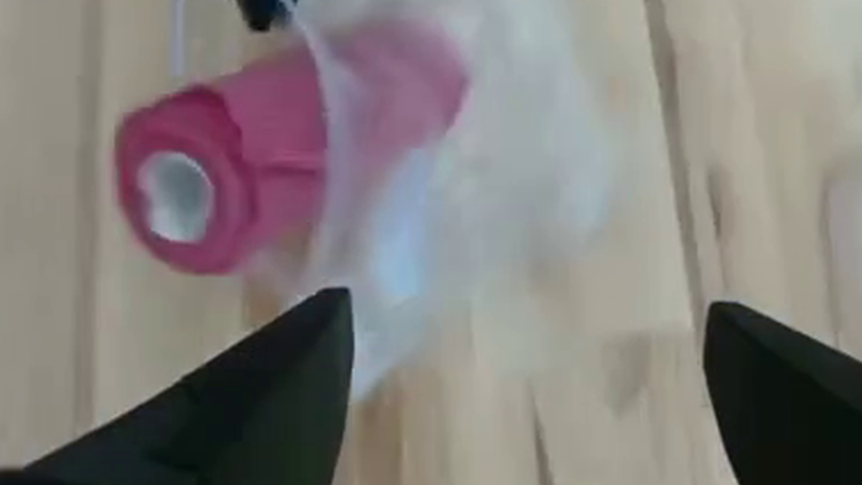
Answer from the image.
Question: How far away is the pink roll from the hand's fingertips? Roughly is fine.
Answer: 3 inches.

